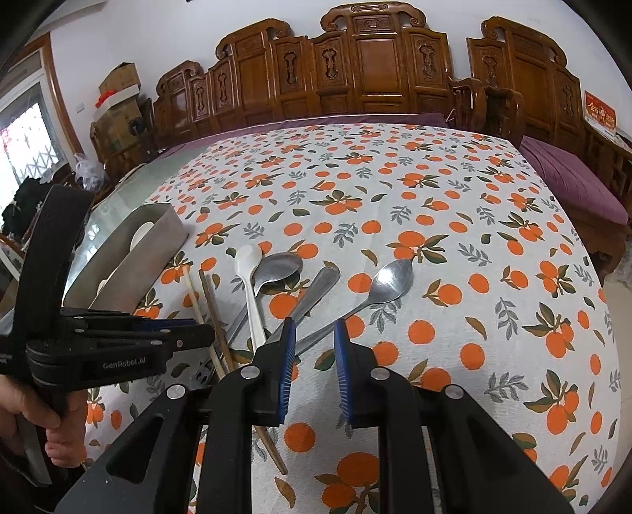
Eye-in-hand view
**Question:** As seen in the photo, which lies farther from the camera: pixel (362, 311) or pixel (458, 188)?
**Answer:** pixel (458, 188)

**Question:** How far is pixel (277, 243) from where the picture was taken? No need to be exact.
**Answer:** 10 inches

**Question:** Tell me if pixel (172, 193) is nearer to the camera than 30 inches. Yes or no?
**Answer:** yes

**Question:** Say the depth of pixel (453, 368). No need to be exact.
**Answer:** 6 inches

